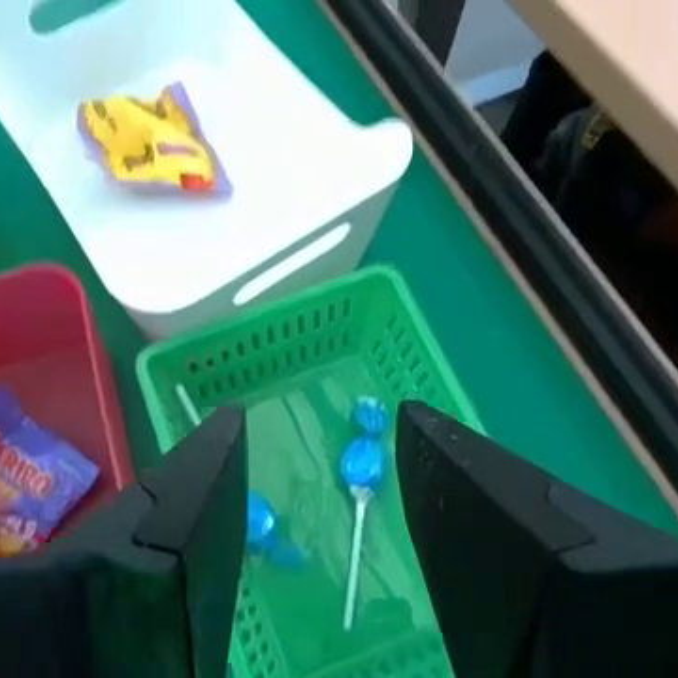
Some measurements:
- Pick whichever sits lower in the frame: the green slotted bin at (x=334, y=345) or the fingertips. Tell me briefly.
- In the frame, the fingertips appear lower than the green slotted bin at (x=334, y=345).
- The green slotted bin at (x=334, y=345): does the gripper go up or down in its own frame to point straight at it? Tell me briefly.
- Shift down.
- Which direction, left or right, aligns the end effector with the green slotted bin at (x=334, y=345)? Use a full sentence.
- Compared with the jaws, the green slotted bin at (x=334, y=345) is off to the right.
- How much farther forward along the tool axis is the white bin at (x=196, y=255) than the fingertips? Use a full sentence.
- The forward distance from the fingertips along the gripper's pointing direction to the white bin at (x=196, y=255) is 21.8 cm.
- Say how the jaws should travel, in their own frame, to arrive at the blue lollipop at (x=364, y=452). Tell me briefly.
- You'd move 3.4 cm right, 8.2 cm down and 13.2 cm forward.
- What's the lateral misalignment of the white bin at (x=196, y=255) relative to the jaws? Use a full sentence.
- Laterally, the white bin at (x=196, y=255) lies away from the gripper tips by 4.4 cm left.
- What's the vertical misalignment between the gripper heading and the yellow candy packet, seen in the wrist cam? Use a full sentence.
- On the wrist cam picture, the yellow candy packet is away from where the fingers aim, vertically, by 4.3 cm up.
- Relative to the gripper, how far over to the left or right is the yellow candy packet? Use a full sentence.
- With respect to the gripper tips, the lateral displacement of the yellow candy packet is 7.1 cm left.
